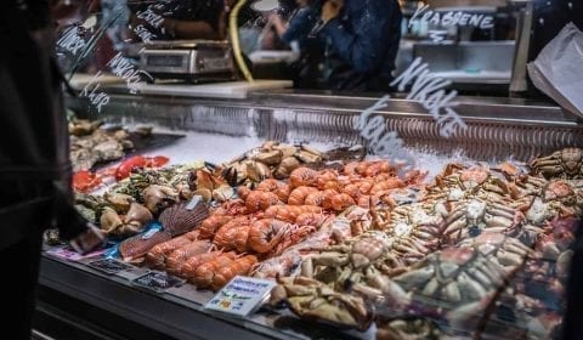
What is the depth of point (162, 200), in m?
2.680
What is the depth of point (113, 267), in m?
2.127
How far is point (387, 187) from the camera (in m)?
2.553
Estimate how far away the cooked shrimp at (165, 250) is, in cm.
212.7
